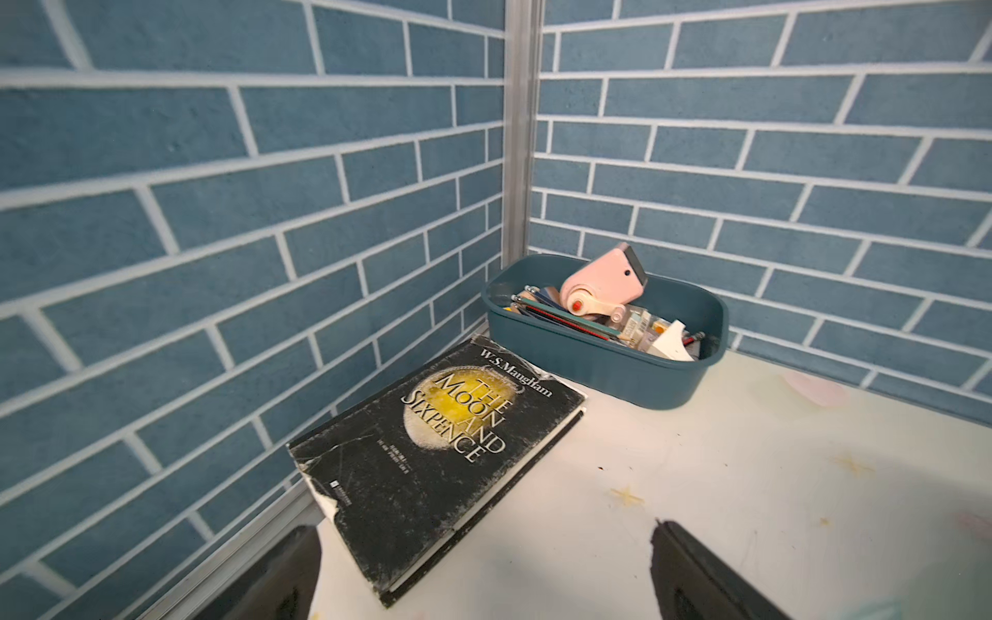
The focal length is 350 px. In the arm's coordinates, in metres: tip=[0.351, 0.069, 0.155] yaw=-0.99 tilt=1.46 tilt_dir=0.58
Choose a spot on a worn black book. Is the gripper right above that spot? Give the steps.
Worn black book: at (418, 459)
Spot straight below the gripper: below the picture
Error right in the picture ≈ -0.049 m
Error up in the picture ≈ 0.123 m
Picture right, in the arm's axes = (cos(yaw), sin(yaw)) = (cos(-0.99), sin(-0.99)) = (0.549, -0.836)
Picture up, in the arm's axes = (-sin(yaw), cos(yaw)) = (0.836, 0.549)
Move = error right * picture right + error up * picture up = -0.049 * (0.549, -0.836) + 0.123 * (0.836, 0.549) = (0.076, 0.108) m
Goal = tip + move = (0.351, 0.069) + (0.076, 0.108) = (0.427, 0.177) m
Distance to move = sqrt(0.076^2 + 0.108^2) = 0.132 m
Lined up (within 0.02 m)? 0.132 >= 0.02, so no
